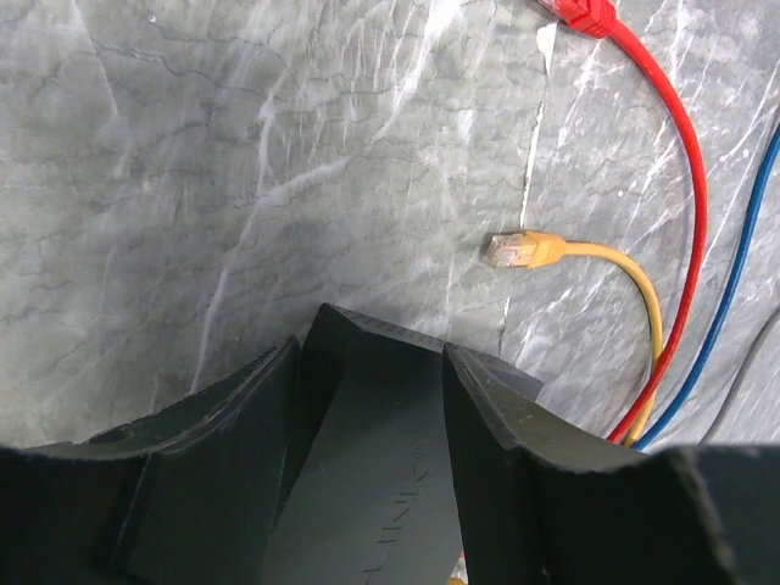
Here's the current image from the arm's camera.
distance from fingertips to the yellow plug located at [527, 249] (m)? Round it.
0.08
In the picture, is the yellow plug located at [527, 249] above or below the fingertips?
above
